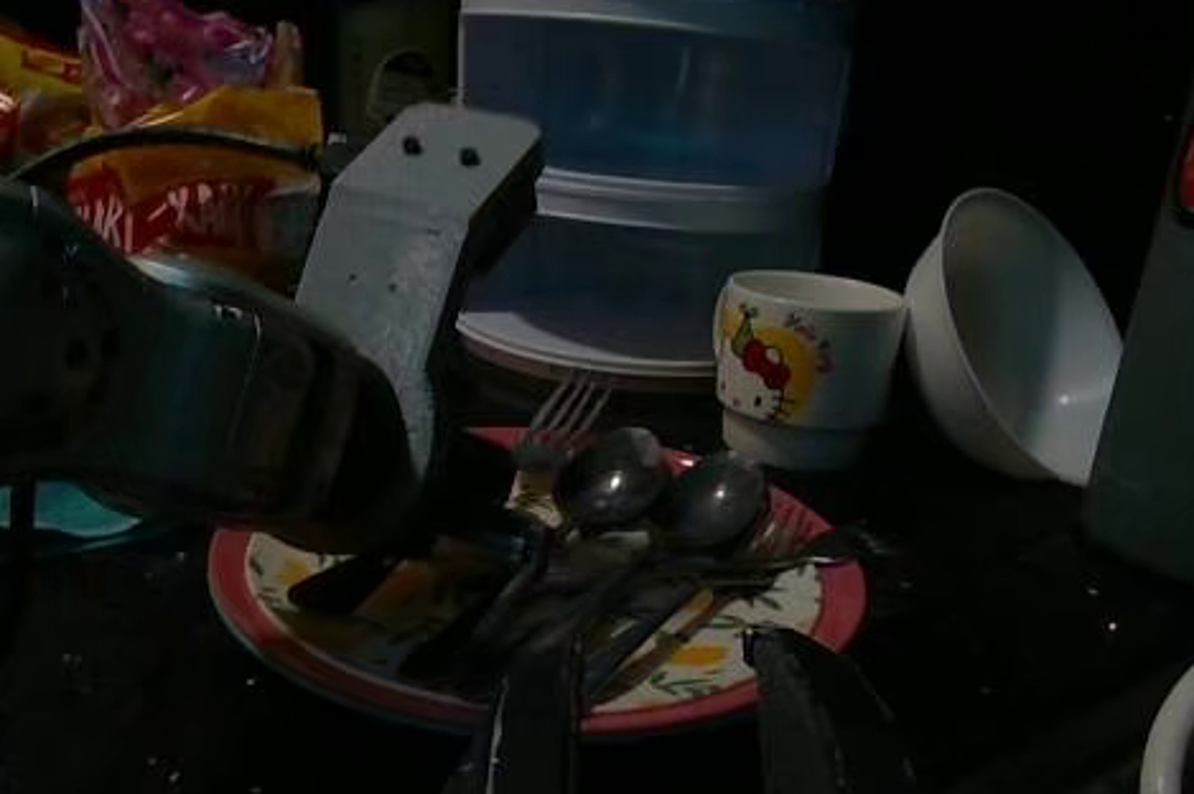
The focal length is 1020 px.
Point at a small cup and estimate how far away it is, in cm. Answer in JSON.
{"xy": [808, 342], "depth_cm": 45.6}
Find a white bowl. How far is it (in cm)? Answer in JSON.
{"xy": [1011, 329], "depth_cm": 53.1}
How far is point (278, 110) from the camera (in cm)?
56.2
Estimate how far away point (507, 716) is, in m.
0.089
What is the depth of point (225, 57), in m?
0.605
